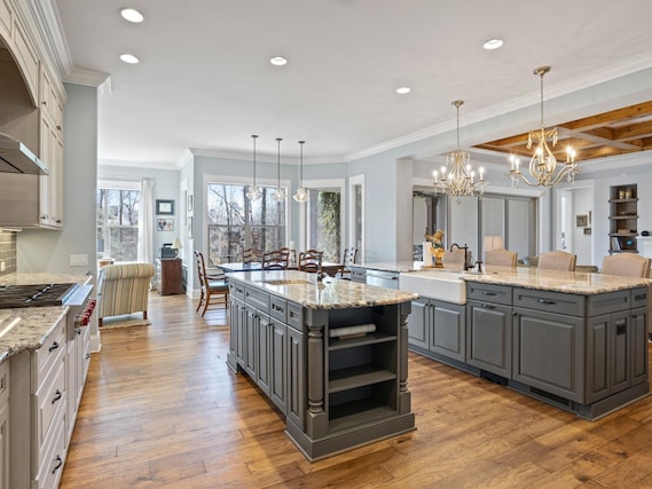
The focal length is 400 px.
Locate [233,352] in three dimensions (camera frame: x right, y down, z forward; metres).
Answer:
(-0.86, 1.00, 3.68)

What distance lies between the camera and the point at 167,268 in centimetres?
814

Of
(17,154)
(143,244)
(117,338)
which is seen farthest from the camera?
(143,244)

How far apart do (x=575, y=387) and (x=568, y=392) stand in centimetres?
6

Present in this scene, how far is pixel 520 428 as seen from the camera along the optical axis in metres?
2.61

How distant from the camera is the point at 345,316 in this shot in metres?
2.59

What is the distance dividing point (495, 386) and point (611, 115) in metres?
3.91

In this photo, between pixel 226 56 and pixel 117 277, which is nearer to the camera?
pixel 226 56

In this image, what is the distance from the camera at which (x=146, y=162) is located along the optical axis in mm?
8607

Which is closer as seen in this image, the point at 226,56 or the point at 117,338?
the point at 226,56

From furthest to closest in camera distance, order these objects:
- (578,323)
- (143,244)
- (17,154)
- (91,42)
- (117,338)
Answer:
(143,244), (117,338), (91,42), (578,323), (17,154)

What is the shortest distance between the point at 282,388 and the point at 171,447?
0.73 meters

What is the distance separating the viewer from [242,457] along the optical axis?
2.28 m

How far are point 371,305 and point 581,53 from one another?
9.55 feet

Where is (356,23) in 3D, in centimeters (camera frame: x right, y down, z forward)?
(23, -165, 296)

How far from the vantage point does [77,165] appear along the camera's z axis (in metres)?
4.00

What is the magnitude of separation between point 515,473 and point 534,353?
3.62 ft

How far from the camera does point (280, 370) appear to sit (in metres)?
2.58

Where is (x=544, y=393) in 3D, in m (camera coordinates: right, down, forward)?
(1.69, 1.15, 3.05)

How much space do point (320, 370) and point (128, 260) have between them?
7.93m

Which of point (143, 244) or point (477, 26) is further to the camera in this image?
point (143, 244)

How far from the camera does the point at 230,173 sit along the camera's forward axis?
775cm

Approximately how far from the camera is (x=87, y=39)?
3.24 metres
